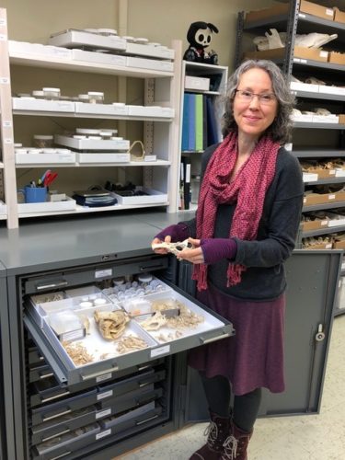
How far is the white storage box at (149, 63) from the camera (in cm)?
192.3
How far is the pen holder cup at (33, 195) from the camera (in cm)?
183.7
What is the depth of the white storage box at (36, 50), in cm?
166.3
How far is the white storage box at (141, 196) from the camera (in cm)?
208.4
